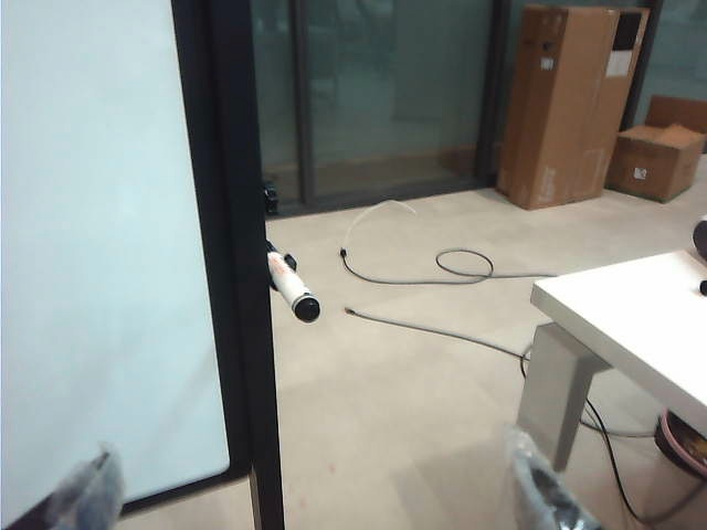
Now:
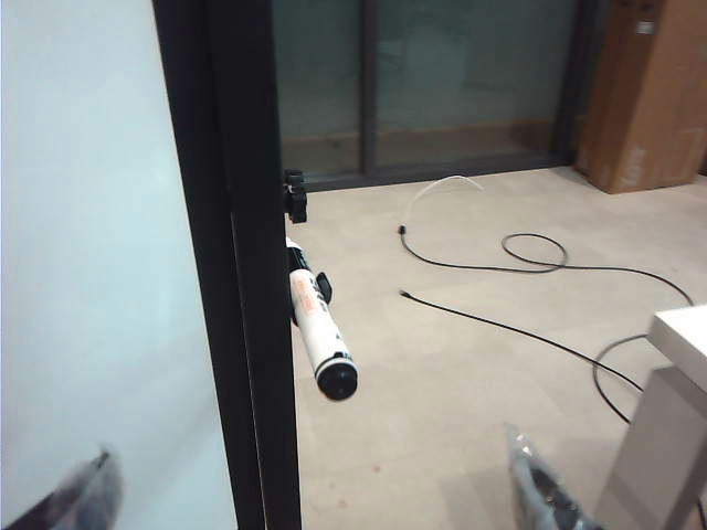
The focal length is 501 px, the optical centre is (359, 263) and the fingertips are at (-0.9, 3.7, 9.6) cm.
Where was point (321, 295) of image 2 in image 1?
[289, 266]
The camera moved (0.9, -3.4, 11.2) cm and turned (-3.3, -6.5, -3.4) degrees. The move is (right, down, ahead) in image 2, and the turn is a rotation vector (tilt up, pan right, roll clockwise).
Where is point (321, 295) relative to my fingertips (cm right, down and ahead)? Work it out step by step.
In image 1: (289, 266)
Lens distortion: small
With the camera's turn undone = (289, 266) rotated by (3.3, 6.5, 3.4) degrees = (347, 235)
Shift in y = 235 - 295 = -60 px
Pixels from centre = 235 - 263 = -28 px
Depth = (focal length * move down - pixels from centre * move ahead) / shift = (501 * (-3.4) - (-28) * 11.2) / (-60) = (-1703.4 - (-313.6)) / (-60) = -1389.8 / (-60) = 23.2 cm
Right of the camera = (x - centre x) * depth / focal length = (321 - 359) * 23.2 / 501 = -1.8 cm
Down from the camera = (y - centre y) * depth / focal length = (295 - 263) * 23.2 / 501 = 1.5 cm
Offset = (right, down, depth) - fingertips = (-1.8, 1.5, 23.2) - (-0.9, 3.7, 9.6) = (-0.9, -2.2, 13.6) cm
Between the fingers? no
